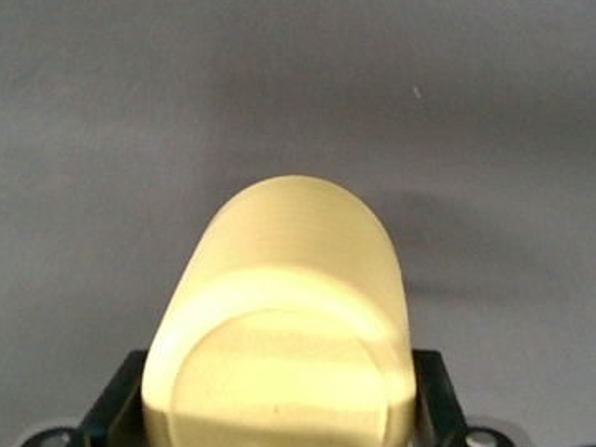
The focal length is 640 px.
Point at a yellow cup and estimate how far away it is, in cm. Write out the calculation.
Pixel: (281, 376)
Edge pixels: (149, 356), (410, 356)
Apparent size = 410 - 149 = 261 px
Physical size ≈ 5.5 cm
Depth = focal length · physical size / apparent size = 640 · 5.5 / 261 = 13.5 cm
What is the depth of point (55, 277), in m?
0.284
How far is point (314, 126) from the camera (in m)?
0.272
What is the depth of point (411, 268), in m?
0.275
